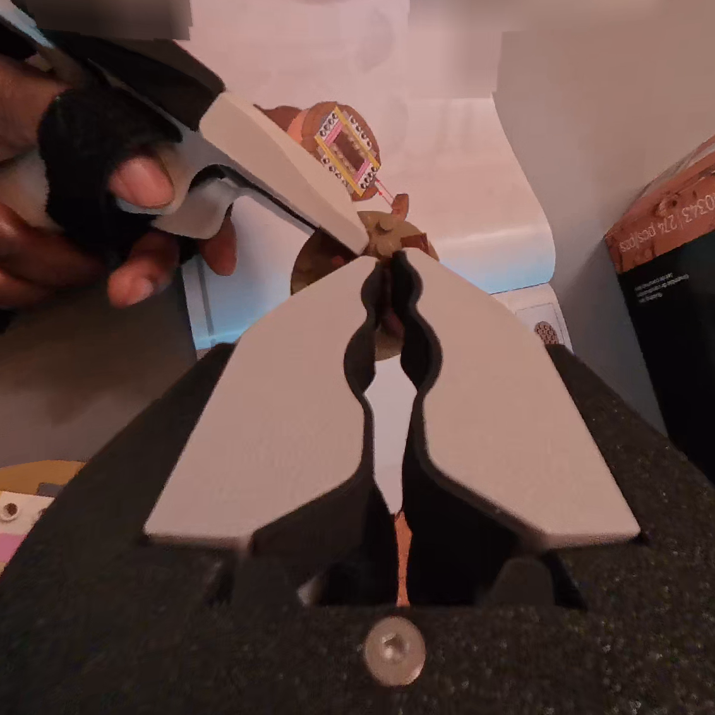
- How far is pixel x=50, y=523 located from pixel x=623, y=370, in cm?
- Roughly 26.0 centimetres in a straight line.
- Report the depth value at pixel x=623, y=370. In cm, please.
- Approximately 25.9 centimetres.
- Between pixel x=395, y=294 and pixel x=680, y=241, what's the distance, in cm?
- It comes to 18.0 centimetres.
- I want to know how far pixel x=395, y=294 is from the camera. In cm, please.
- Pixel x=395, y=294 sits about 12.2 centimetres away.
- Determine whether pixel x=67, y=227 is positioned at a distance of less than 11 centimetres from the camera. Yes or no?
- No
